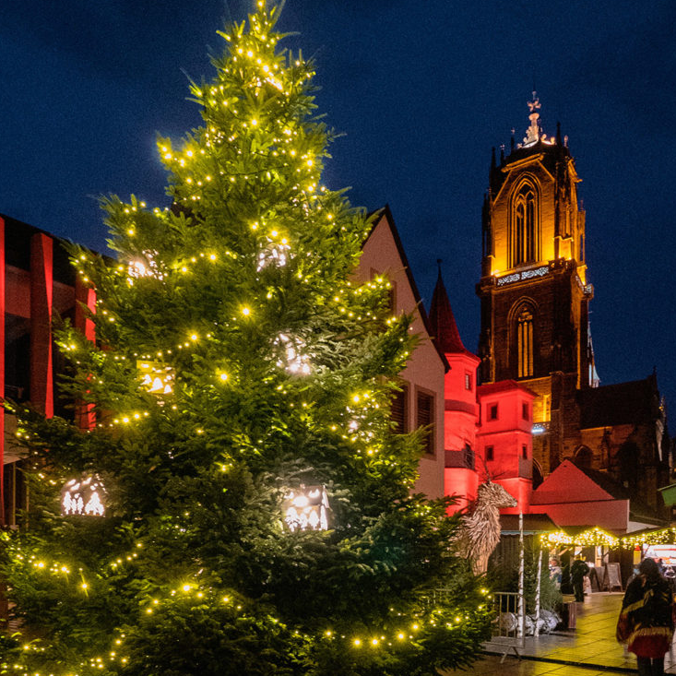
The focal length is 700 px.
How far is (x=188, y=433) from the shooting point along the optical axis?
25.5 feet

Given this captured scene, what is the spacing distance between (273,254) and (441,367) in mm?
17119

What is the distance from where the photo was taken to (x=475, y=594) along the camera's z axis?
27.9ft

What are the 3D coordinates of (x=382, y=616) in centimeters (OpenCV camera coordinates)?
(47, 296, 731)

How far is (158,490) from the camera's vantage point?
25.9 feet

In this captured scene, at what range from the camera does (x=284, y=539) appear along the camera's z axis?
23.0ft

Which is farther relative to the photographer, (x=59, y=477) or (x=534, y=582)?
(x=534, y=582)

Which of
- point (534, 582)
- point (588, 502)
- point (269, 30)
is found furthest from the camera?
point (588, 502)

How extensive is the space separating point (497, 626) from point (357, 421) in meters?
8.31

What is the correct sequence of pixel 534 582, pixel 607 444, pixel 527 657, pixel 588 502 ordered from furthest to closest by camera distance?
pixel 607 444, pixel 588 502, pixel 534 582, pixel 527 657

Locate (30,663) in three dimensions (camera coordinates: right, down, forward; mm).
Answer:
(-3415, 3632, 7873)

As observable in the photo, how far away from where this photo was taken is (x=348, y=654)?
23.2 feet

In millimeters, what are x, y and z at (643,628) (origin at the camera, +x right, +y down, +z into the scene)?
(4499, 4284, 9924)

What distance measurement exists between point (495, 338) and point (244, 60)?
6465 cm

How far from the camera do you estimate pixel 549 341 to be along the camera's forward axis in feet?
222

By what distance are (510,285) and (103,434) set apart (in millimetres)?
66914

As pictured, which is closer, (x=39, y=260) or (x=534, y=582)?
(x=534, y=582)

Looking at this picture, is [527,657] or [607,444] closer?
[527,657]

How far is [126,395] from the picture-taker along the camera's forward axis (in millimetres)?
8246

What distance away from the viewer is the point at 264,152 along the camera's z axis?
9096mm

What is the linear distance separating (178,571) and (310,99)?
619 cm

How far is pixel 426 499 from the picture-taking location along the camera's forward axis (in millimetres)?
8503

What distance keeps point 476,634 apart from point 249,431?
12.1ft
